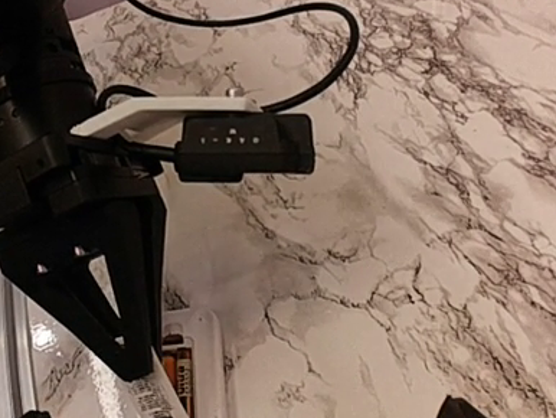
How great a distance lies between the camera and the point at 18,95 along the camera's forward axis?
0.188 m

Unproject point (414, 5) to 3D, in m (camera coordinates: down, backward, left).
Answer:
(-0.222, -0.503, -0.153)

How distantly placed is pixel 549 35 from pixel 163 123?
1.435ft

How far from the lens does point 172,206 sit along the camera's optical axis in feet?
1.168

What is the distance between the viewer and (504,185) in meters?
0.331

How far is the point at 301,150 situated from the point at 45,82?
113mm

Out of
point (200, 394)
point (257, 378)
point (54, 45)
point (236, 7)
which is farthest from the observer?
point (236, 7)

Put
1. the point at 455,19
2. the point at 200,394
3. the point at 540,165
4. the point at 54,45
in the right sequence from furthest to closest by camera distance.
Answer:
the point at 455,19, the point at 540,165, the point at 200,394, the point at 54,45

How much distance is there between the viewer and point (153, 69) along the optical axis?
480mm

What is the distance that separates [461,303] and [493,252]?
44mm

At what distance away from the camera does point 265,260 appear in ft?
1.038

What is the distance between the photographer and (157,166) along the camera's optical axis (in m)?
0.249

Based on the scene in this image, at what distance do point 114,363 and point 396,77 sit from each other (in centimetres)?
33.7

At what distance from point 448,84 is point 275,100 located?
0.153 m

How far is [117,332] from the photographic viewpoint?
0.698ft

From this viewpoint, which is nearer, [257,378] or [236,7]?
[257,378]

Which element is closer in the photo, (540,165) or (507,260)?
(507,260)

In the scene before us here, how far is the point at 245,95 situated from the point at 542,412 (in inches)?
13.33

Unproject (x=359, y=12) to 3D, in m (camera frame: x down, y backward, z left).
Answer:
(-0.211, -0.504, -0.091)

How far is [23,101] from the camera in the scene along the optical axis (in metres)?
0.188

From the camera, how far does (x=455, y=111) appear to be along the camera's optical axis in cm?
38.4

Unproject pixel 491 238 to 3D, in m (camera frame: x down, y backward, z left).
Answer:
(0.020, -0.304, -0.140)
